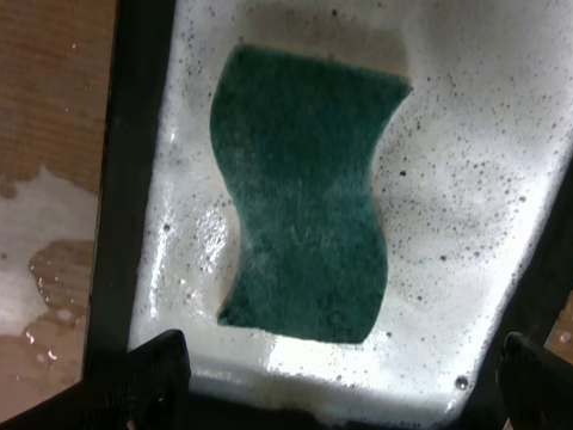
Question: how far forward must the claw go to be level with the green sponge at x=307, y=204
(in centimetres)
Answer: About 8.5 cm along the axis.

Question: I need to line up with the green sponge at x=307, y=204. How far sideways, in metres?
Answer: Best guess: 0.016 m to the left.

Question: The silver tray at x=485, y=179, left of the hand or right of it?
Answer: Right.

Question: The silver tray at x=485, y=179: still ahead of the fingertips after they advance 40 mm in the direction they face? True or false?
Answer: True.

